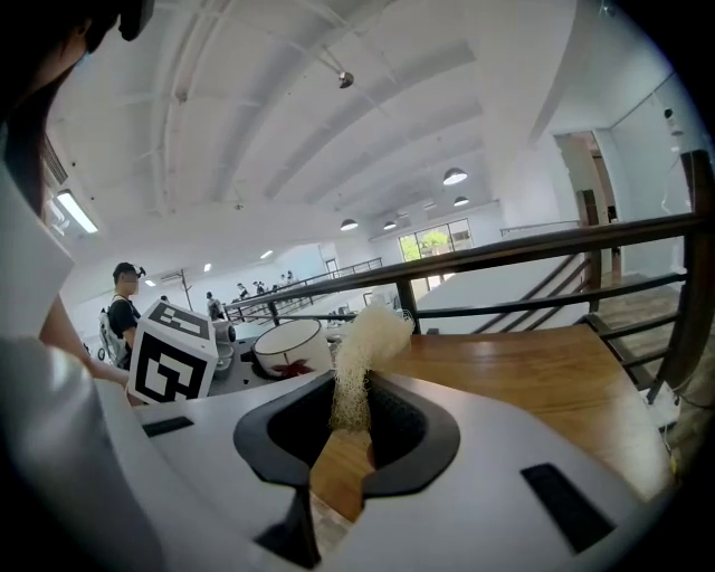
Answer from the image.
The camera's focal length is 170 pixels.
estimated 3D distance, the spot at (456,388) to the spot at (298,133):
3.81 m
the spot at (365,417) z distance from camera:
0.08 m
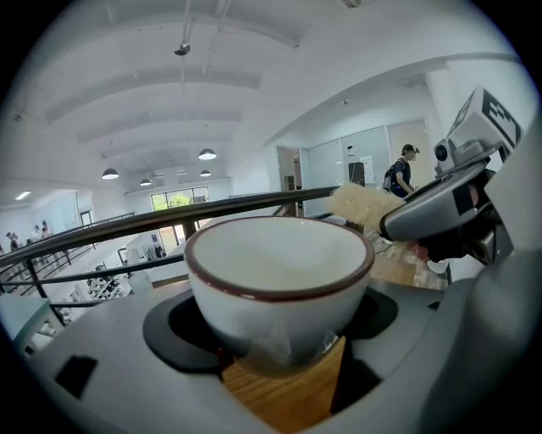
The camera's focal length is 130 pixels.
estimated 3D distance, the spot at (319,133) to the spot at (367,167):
1.81 m
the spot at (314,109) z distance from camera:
1.61 m
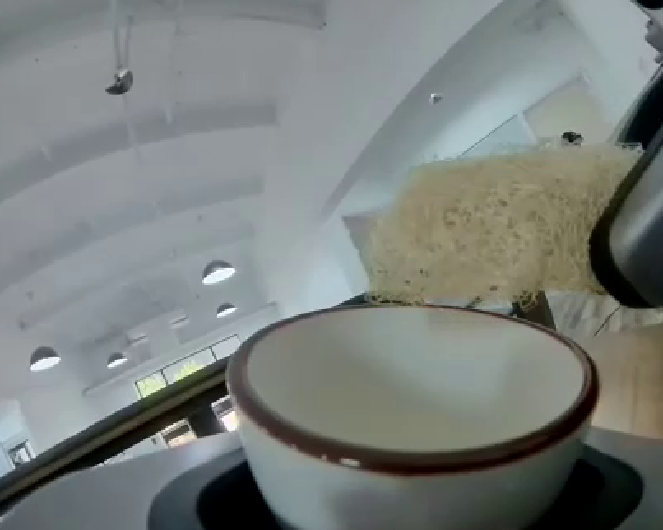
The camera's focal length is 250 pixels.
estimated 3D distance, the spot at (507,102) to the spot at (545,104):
0.51 m
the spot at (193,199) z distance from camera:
3.84 m
